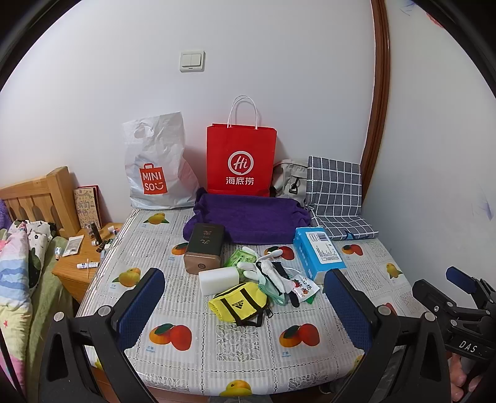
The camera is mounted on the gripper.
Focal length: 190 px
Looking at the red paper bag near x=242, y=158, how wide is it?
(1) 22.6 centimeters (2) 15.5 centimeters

(1)

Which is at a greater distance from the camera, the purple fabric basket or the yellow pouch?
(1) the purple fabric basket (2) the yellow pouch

(1)

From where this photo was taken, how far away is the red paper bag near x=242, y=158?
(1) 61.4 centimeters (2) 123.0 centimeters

(1)

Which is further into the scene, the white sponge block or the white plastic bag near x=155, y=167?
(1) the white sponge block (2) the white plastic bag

(2)

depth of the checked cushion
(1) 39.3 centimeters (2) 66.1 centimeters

(2)

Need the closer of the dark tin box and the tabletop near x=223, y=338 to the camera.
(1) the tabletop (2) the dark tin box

(1)

